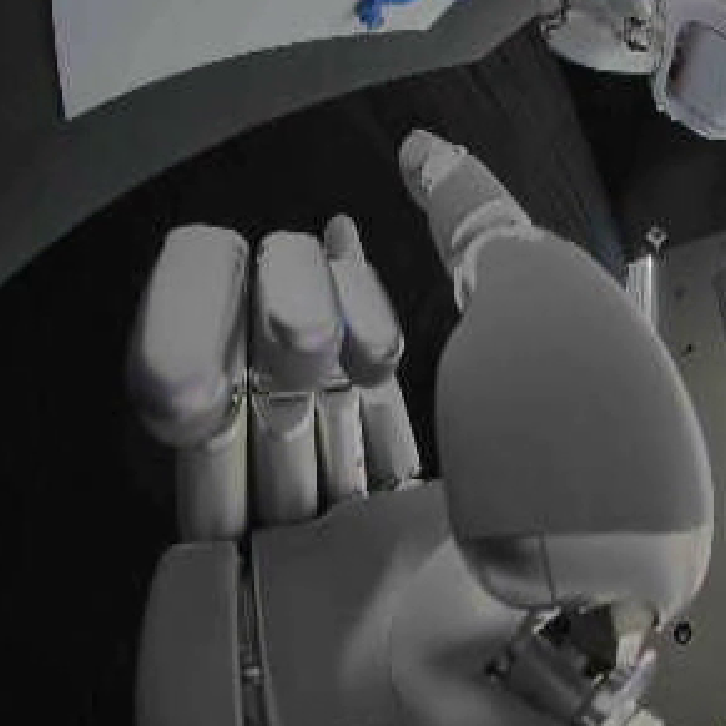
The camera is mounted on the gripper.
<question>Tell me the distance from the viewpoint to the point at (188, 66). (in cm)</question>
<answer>16.9</answer>
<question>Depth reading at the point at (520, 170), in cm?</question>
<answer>127.5</answer>
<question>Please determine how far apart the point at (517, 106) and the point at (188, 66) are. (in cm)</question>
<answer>171.5</answer>
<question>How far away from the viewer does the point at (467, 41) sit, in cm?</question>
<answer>47.2</answer>
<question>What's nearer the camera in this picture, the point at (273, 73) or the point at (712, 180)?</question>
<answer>point at (273, 73)</answer>
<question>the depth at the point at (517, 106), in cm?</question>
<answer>134.6</answer>
